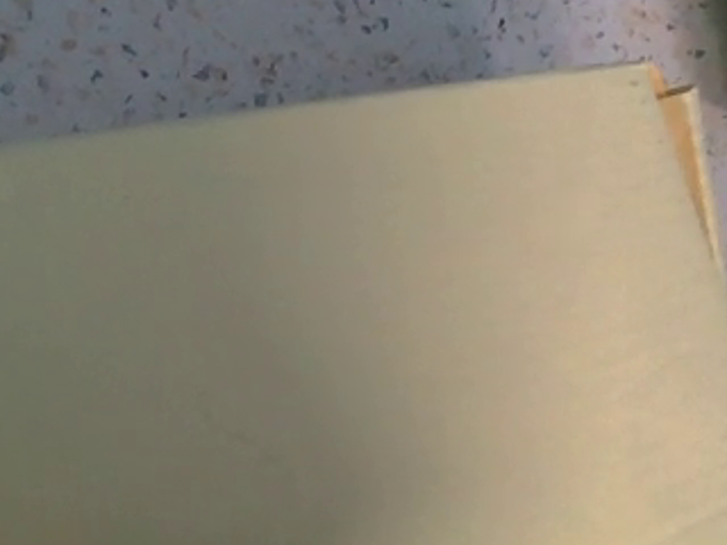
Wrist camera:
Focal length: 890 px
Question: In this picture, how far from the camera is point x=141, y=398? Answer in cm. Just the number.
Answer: 10

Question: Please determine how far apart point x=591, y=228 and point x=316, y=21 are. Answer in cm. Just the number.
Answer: 7

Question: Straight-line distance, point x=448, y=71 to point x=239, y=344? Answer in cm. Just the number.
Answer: 10

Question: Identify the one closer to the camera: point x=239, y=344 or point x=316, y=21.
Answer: point x=239, y=344

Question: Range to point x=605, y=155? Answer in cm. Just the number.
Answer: 14

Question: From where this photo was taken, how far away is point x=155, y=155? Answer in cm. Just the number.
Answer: 11

